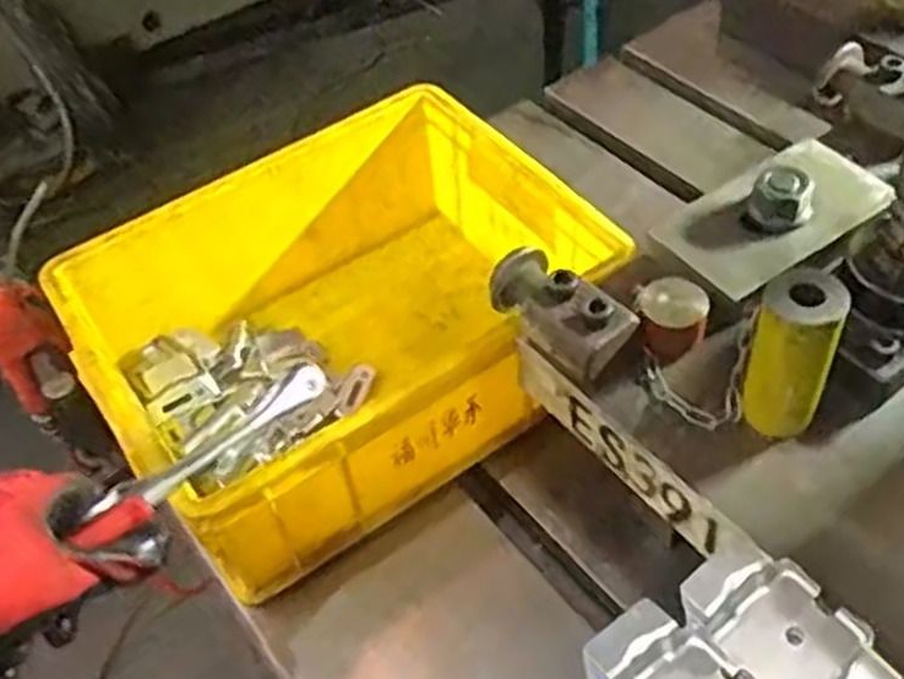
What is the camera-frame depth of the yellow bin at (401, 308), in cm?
69.8
